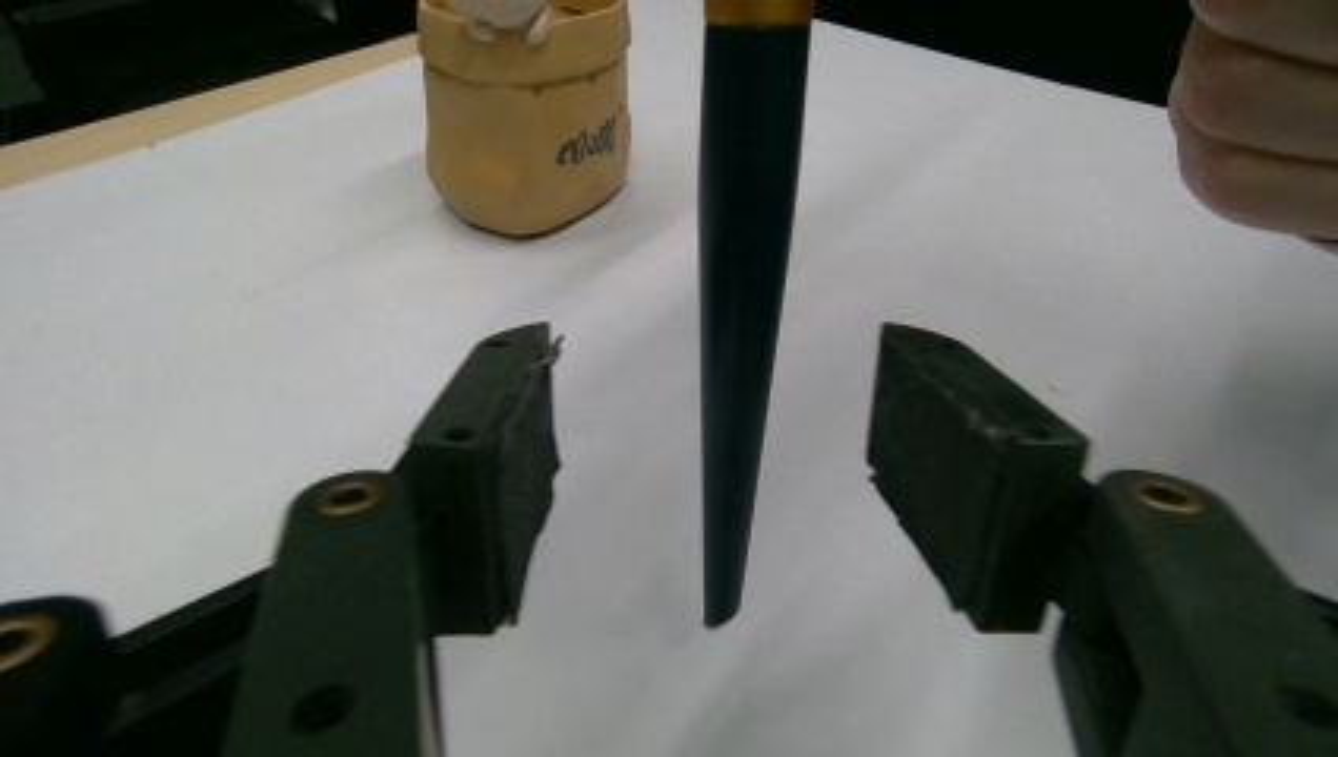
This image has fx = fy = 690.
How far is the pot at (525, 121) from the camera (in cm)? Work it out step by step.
Real span ~ 7.6 cm
Edges: (427, 119), (629, 119)
Apparent span = 629 - 427 = 202 px
Depth = focal length * real span / apparent span = 690 * 7.6 / 202 = 26.0 cm
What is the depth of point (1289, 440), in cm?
20.9
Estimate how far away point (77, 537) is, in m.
0.171
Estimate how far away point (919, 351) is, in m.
0.096
